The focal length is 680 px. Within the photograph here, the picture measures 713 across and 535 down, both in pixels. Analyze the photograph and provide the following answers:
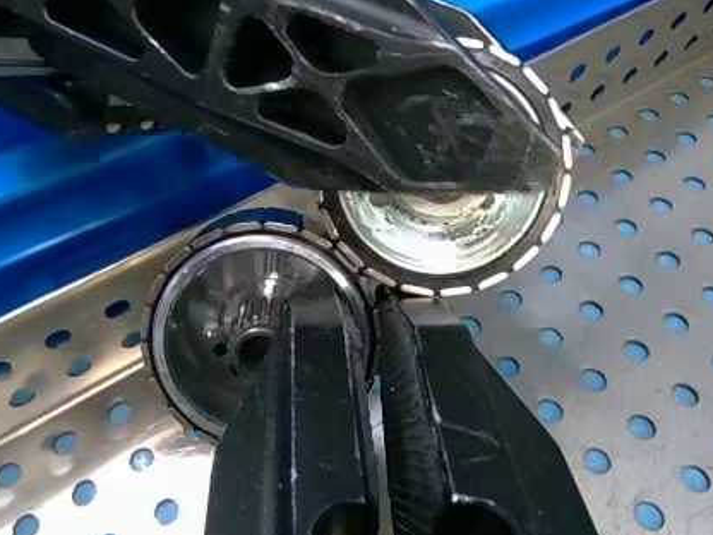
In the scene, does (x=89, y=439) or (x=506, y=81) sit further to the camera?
(x=89, y=439)

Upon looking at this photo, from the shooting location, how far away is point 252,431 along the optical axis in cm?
6.9

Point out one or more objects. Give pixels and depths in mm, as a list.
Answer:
- metal rollers (448, 218): 106 mm

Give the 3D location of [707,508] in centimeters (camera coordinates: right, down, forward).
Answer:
(7.6, 5.3, 15.8)

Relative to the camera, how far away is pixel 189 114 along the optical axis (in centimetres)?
8.8

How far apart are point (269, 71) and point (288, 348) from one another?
1.40 inches

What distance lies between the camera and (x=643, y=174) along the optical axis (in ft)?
0.723

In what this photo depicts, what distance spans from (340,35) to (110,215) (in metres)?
0.085

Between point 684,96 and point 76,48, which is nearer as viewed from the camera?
point 76,48

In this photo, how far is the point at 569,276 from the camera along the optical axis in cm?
19.6

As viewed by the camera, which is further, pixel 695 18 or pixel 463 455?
pixel 695 18

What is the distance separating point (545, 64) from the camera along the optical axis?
195 mm

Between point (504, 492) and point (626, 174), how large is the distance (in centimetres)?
18.2

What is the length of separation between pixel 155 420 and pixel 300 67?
0.114 meters

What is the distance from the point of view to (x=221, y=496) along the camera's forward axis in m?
0.063

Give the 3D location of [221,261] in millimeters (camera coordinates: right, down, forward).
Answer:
(-23, -1, 114)

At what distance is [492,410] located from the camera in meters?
0.072

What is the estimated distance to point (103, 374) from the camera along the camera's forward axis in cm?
16.9
